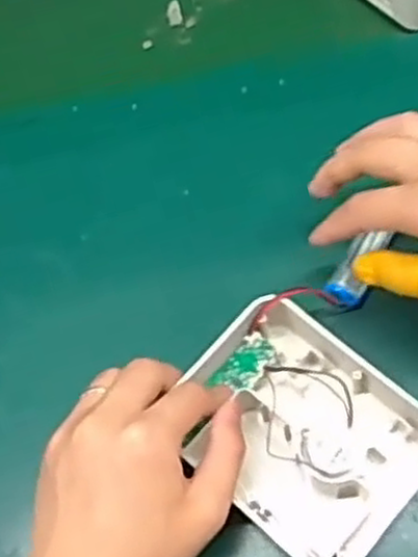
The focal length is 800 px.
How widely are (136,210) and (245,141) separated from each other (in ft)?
0.270

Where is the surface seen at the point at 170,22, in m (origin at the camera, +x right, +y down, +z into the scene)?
(-0.027, -0.180, 0.579)

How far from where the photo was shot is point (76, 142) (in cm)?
51.3

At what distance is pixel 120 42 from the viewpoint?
1.889 feet

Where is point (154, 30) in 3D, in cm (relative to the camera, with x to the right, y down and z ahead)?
(-3.7, -17.4, 57.8)

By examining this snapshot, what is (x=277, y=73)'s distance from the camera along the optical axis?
21.05 inches

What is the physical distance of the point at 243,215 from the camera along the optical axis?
51.4 centimetres

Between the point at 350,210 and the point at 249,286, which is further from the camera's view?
the point at 249,286

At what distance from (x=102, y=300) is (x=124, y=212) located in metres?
0.057

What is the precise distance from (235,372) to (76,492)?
0.118m

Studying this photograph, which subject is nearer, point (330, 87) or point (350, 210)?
point (350, 210)

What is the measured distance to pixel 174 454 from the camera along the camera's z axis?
14.42 inches

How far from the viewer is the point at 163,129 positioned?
52.2 centimetres

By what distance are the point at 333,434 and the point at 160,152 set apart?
21.3 cm

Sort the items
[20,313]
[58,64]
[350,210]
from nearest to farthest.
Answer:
[350,210]
[20,313]
[58,64]

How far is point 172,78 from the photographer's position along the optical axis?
21.42 inches

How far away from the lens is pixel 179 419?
37.6 cm

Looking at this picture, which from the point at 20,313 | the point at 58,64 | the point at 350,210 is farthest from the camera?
the point at 58,64

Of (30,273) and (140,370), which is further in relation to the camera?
(30,273)

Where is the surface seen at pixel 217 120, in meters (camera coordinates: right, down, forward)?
(0.006, -0.102, 0.523)

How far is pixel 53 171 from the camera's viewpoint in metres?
0.505

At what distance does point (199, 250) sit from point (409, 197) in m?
0.182

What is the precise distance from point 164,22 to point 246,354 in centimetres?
26.7
